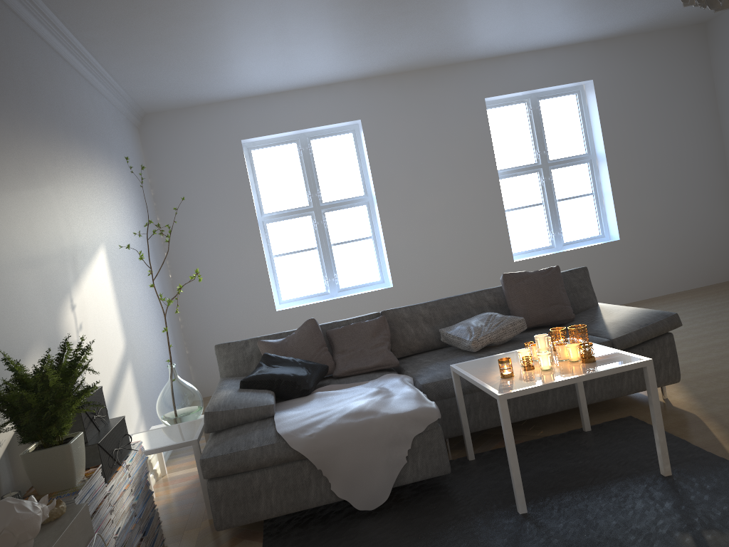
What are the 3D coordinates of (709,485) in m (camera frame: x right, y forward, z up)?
(1.36, 2.49, -0.79)

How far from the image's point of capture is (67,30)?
3779 millimetres

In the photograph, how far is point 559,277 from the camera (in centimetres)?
415

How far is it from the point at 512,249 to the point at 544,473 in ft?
13.8

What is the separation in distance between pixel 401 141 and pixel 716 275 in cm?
378

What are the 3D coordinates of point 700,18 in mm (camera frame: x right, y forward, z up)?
(3465, 6516, 2737)

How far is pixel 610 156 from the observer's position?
6696mm

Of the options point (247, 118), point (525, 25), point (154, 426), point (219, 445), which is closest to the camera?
point (219, 445)

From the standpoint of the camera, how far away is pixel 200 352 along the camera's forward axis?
20.3 feet

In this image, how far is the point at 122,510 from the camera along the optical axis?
97.1 inches

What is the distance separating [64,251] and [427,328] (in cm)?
218

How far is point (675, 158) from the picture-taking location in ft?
22.3

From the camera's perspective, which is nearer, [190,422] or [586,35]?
[190,422]

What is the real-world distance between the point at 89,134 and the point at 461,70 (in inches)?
150

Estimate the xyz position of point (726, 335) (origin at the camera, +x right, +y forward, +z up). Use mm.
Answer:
(2700, 4708, -385)

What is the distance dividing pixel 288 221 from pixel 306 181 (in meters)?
0.45

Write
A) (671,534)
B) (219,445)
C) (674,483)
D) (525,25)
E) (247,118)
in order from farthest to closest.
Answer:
(247,118) > (525,25) > (219,445) > (674,483) > (671,534)

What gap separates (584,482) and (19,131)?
3.00 metres

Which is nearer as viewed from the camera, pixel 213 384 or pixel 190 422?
pixel 190 422

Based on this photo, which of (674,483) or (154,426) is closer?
(674,483)

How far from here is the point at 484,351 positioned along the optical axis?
145 inches

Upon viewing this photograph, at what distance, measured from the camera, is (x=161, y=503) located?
349cm

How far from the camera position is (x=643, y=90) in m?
6.72
